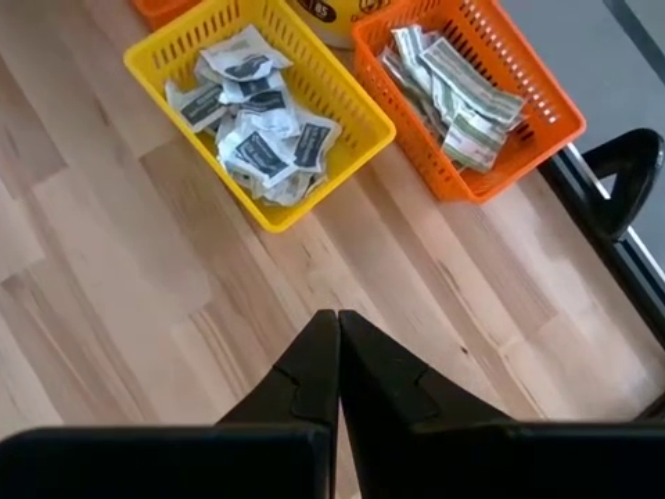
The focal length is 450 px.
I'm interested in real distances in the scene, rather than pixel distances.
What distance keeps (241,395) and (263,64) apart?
23.4 cm

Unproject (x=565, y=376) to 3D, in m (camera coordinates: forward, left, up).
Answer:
(0.366, -0.183, -0.100)

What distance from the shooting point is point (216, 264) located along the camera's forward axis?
322mm

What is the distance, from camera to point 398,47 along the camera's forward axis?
0.342 metres

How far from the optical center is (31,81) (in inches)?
12.34

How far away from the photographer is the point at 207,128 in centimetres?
31.6

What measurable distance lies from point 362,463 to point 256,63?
0.970ft

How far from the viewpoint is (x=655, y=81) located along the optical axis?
1.547 meters

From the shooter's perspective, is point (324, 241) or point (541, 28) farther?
point (541, 28)

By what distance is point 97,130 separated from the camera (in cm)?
31.8

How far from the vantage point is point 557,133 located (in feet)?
1.141

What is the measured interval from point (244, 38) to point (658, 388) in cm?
42.9

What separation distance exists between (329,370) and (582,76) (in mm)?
1715

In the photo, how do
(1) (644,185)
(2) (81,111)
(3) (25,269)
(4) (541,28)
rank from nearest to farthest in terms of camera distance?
(3) (25,269), (2) (81,111), (1) (644,185), (4) (541,28)

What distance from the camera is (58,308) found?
293 millimetres

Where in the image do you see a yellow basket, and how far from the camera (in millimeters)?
(259, 108), 316 millimeters

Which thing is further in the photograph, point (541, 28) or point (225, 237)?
point (541, 28)

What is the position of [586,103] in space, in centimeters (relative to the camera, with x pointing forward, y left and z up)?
(147.1, -79.8, 46.1)
